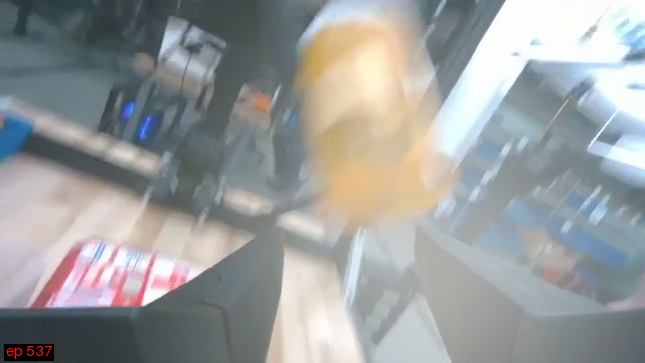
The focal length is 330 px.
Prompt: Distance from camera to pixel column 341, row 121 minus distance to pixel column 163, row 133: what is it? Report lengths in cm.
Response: About -248.4 centimetres.

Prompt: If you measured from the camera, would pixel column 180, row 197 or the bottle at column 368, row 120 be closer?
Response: The bottle at column 368, row 120.

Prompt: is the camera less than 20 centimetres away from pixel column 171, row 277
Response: Nope.

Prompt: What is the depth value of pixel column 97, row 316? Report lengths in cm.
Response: About 3.4 centimetres.

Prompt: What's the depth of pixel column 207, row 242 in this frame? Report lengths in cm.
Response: About 59.3 centimetres.

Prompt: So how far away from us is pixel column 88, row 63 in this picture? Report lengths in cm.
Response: About 381.2 centimetres.

